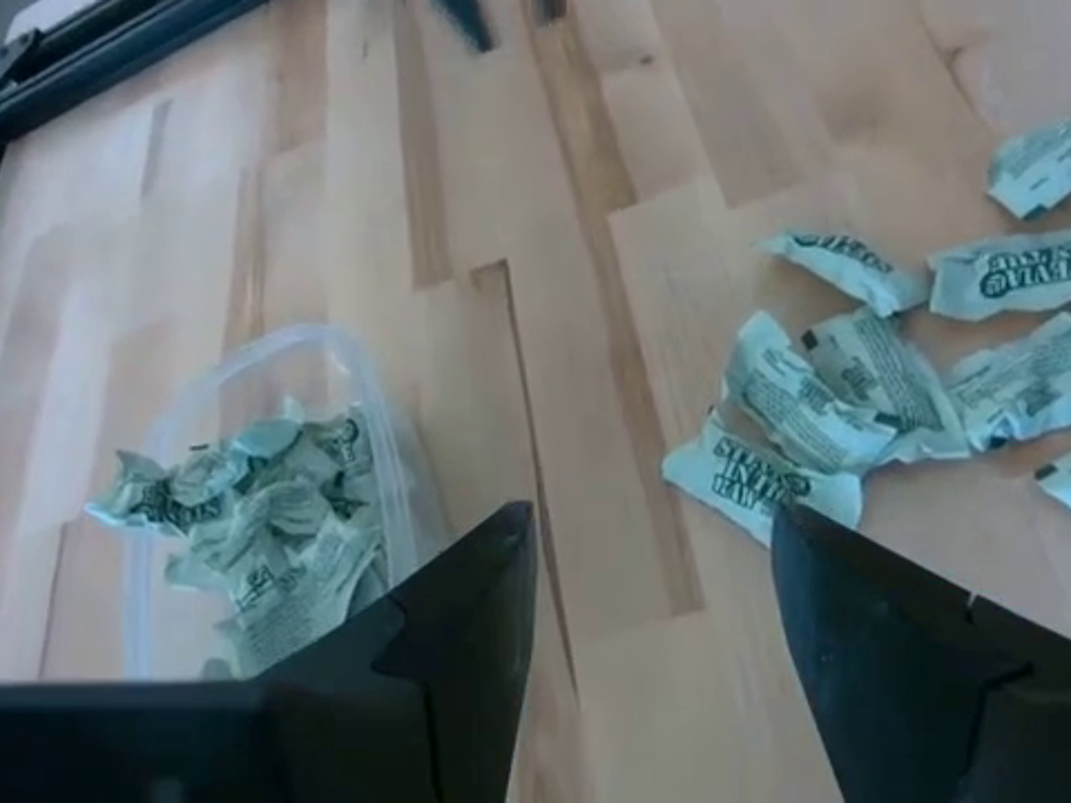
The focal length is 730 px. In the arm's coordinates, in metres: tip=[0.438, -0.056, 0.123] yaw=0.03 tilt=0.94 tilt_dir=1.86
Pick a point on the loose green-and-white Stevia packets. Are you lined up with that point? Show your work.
Loose green-and-white Stevia packets: at (1043, 268)
Spot straight below the gripper: (764, 674)
Gap right in the picture ~ 0.095 m
Gap up in the picture ~ 0.100 m
Picture right, in the arm's axes = (cos(yaw), sin(yaw)) = (cos(0.03), sin(0.03)) = (1.000, 0.030)
Picture up, in the arm's axes = (-sin(yaw), cos(yaw)) = (-0.030, 1.000)
Move = gap right * picture right + gap up * picture up = 0.095 * (1.000, 0.030) + 0.100 * (-0.030, 1.000) = (0.092, 0.103) m
New position = tip + move = (0.438, -0.056) + (0.092, 0.103) = (0.530, 0.047) m
Distance to move = sqrt(0.092**2 + 0.103**2) = 0.138 m
Lined up (within 0.02 m)? 0.138 >= 0.02, so no
